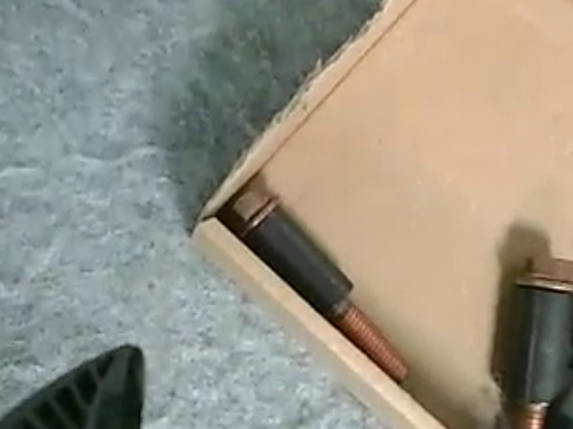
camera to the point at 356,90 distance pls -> 10.8 inches
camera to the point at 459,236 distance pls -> 10.8 inches
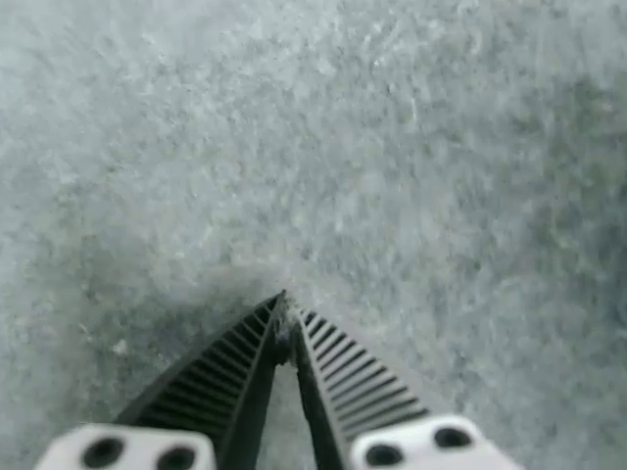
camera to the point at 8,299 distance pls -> 8.0 inches
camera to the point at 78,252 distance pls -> 7.9 inches
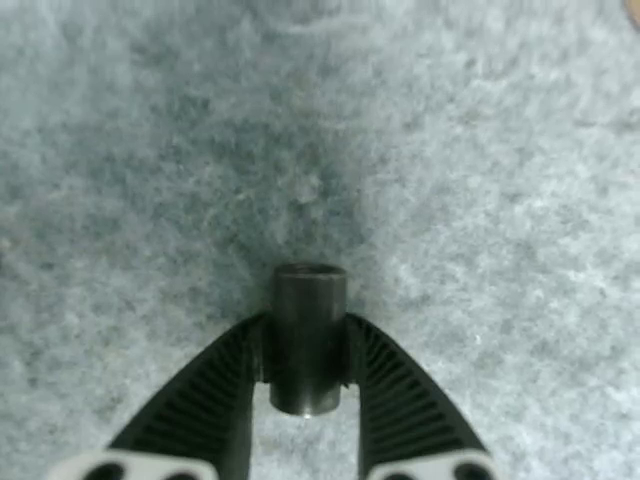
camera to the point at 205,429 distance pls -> 3.3 inches
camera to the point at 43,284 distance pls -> 4.7 inches
